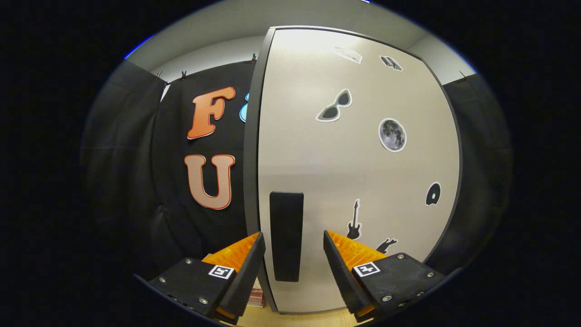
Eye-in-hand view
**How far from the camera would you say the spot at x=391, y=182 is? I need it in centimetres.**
15.3 cm.

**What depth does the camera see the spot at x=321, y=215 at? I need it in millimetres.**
159 mm.

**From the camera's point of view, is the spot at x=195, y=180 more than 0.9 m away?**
No.

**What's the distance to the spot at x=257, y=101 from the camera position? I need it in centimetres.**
15.5 cm.

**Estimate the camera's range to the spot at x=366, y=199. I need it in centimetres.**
15.6 cm.

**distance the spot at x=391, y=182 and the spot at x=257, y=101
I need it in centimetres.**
20.2 cm.

